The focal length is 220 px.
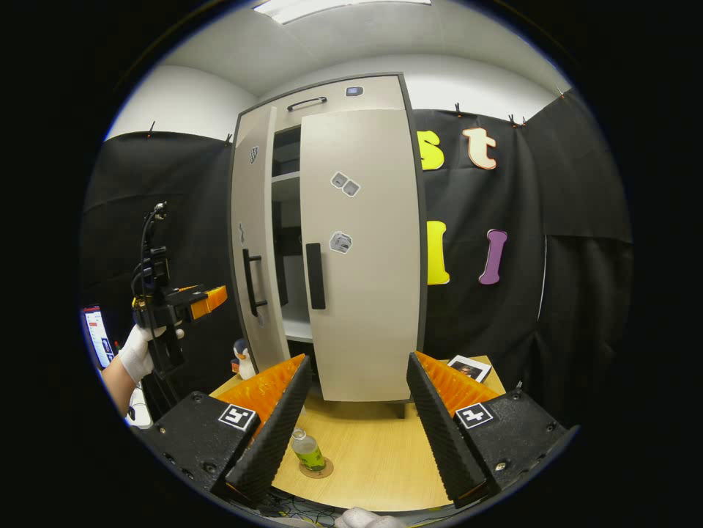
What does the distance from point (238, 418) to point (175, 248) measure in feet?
3.27

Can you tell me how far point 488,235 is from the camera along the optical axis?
0.89m

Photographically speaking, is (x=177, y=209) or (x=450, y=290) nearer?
(x=177, y=209)

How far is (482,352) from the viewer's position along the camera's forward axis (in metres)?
0.96

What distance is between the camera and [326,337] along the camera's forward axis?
1.692 ft

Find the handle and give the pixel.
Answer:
[248, 278]

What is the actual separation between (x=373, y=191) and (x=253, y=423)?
1.518 ft

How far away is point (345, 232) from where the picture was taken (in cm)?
46.7

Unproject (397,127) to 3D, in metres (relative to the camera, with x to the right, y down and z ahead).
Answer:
(0.102, -0.359, 0.401)

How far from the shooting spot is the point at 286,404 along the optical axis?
86 mm

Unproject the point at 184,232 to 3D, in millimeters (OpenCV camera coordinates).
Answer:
(-752, -185, 766)

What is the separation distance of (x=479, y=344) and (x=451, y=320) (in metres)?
0.26

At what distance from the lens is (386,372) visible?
1.619ft

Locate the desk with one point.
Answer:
(367, 447)

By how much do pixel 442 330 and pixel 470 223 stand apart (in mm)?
611

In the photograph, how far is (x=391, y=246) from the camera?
452mm

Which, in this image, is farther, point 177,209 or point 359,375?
point 177,209

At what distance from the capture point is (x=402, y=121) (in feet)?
1.29

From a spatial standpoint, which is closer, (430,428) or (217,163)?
(430,428)
